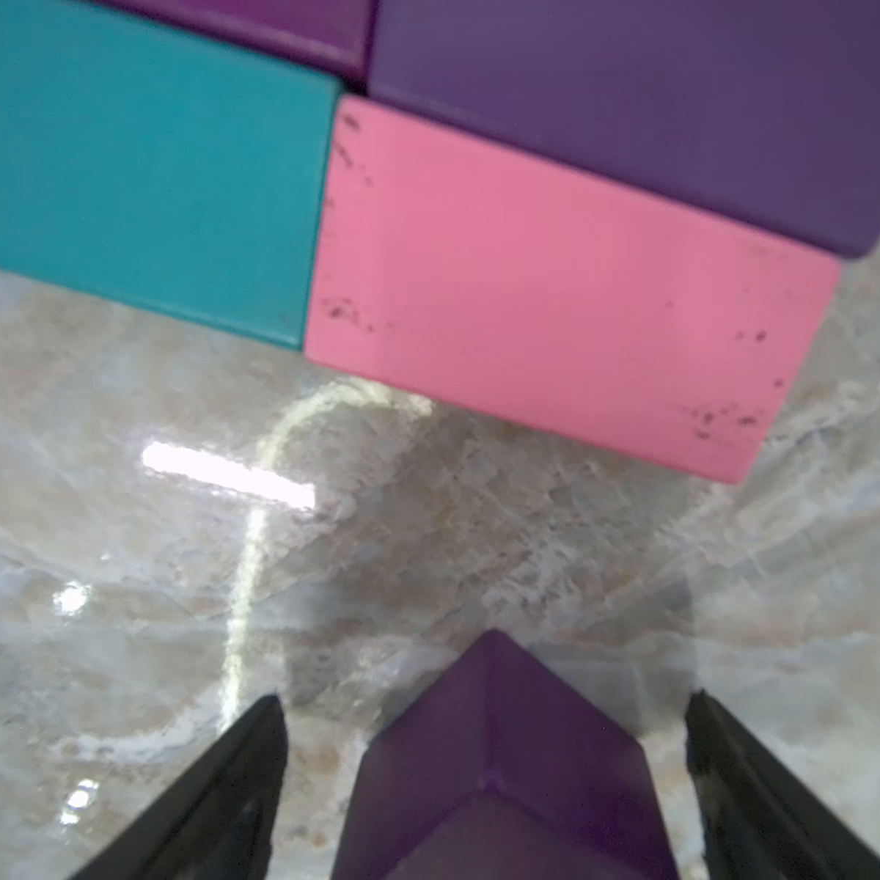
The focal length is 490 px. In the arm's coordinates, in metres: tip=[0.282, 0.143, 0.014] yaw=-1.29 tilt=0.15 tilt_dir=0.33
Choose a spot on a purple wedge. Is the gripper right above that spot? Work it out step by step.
Purple wedge: pixel (499, 768)
Going straight down, the gripper lands at: (496, 721)
Gap right in the picture ≈ 0.000 m
Gap up in the picture ≈ 0.016 m (measured in the arm's xy plane; from this camera angle, the point appears below the landing spot)
Picture right, in the arm's axes = (cos(yaw), sin(yaw)) = (cos(-1.29), sin(-1.29)) = (0.277, -0.961)
Picture up, in the arm's axes = (-sin(yaw), cos(yaw)) = (0.961, 0.277)
Move = gap right * picture right + gap up * picture up = 0.000 * (0.277, -0.961) + 0.016 * (0.961, 0.277) = (0.015, 0.004) m
New position = tip + move = (0.282, 0.143) + (0.015, 0.004) = (0.297, 0.147) m
Distance to move = sqrt(0.015^2 + 0.004^2) = 0.016 m
Lined up (within 0.02 m)? 0.016 < 0.02, so yes
